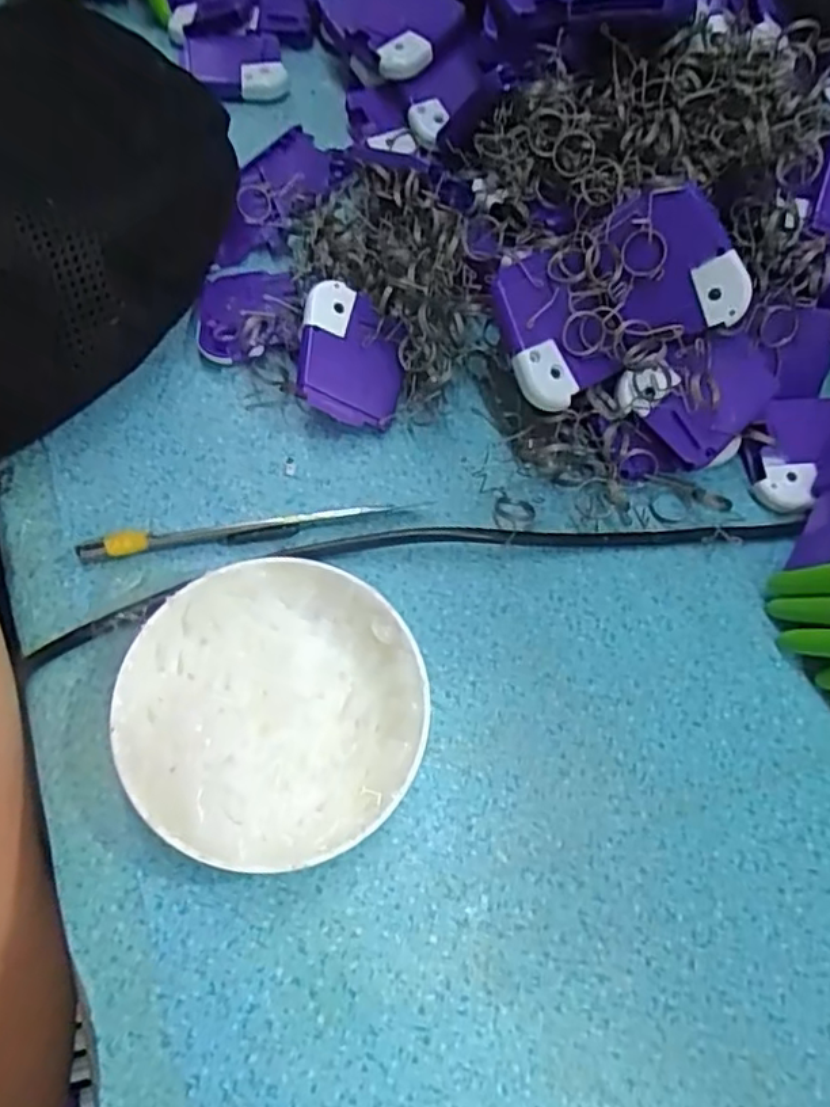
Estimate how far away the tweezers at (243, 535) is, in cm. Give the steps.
Opposite edges: (77, 554), (412, 508)
Real size parallel to the image plane ≈ 14.1 cm
Size in the image = √((412 − 77)² + (554 − 508)²) = 338 px
Focal length ≈ 770 px
Depth = focal length × real size / size in the image = 770 × 14.1 / 338 = 32.1 cm
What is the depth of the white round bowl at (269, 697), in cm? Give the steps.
Opposite edges: (109, 715), (430, 715)
Real size parallel to the image plane ≈ 11.6 cm
Size in the image = 430 − 109 = 321 px
Depth = focal length × real size / size in the image = 770 × 11.6 / 321 = 27.8 cm
